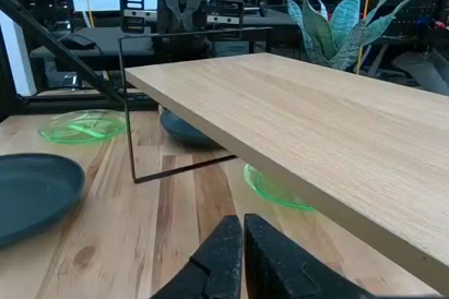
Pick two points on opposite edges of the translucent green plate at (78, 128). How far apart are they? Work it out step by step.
Actual size ≈ 15.9 cm
Opposite edges: (40, 127), (125, 127)
Size in pixels = 125 - 40 = 85 px
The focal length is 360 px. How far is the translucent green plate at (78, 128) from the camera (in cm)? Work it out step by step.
Depth = focal length × actual size / size in pixels = 360 × 15.9 / 85 = 67.3 cm
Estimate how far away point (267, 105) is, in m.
0.29
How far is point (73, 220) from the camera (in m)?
0.39
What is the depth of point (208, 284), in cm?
6.4
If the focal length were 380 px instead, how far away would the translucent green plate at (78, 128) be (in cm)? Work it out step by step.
Depth = focal length × actual size / size in pixels = 380 × 15.9 / 85 = 71.1 cm
